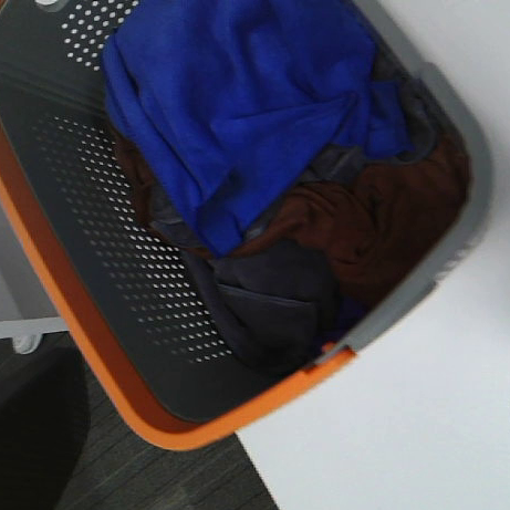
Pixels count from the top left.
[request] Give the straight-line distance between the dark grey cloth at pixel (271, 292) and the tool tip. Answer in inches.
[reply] 12.1
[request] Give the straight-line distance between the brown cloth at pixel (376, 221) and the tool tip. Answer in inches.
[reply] 12.5
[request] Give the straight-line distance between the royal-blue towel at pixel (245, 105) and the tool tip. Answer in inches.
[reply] 14.6
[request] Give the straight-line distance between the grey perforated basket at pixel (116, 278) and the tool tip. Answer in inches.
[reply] 12.5
